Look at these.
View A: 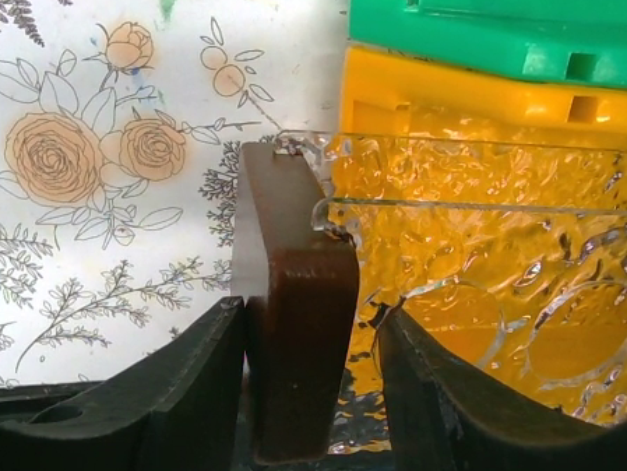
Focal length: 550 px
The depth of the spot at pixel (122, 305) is 255 millimetres.
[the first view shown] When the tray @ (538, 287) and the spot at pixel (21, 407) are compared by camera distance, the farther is the spot at pixel (21, 407).
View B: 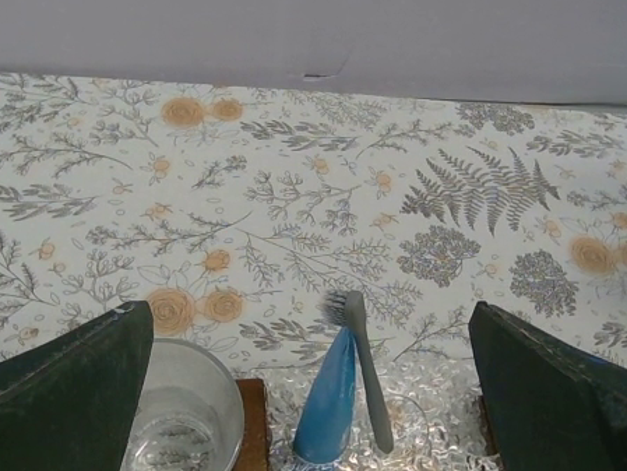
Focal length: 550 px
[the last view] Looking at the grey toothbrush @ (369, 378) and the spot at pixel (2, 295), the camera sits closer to the grey toothbrush @ (369, 378).
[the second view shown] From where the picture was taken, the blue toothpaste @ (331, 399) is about 240 millimetres away.
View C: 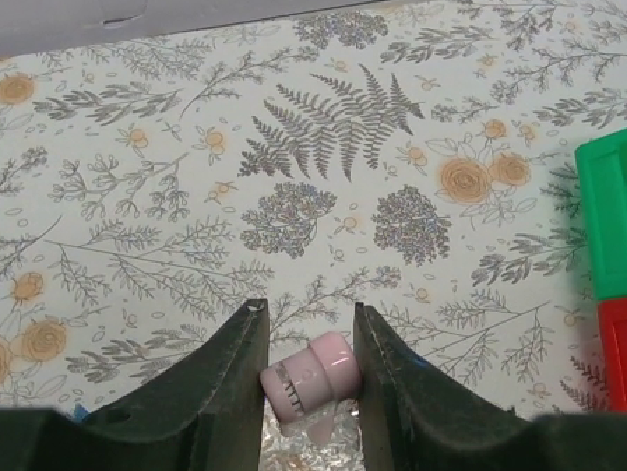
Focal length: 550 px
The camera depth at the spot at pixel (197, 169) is 408 millimetres.
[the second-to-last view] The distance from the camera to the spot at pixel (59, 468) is 96 millimetres.
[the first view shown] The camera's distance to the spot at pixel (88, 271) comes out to 247 millimetres.
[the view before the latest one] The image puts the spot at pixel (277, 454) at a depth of 353 millimetres.
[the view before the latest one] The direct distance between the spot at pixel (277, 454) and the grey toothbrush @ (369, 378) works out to 121 millimetres.
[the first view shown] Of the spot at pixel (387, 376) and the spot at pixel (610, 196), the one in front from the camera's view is the spot at pixel (387, 376).
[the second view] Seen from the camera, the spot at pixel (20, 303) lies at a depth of 392 millimetres.
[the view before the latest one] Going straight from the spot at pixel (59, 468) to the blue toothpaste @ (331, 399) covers 156 millimetres.
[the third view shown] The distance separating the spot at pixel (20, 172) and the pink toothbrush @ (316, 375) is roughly 354 millimetres.
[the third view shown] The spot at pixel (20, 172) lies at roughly 395 millimetres from the camera.
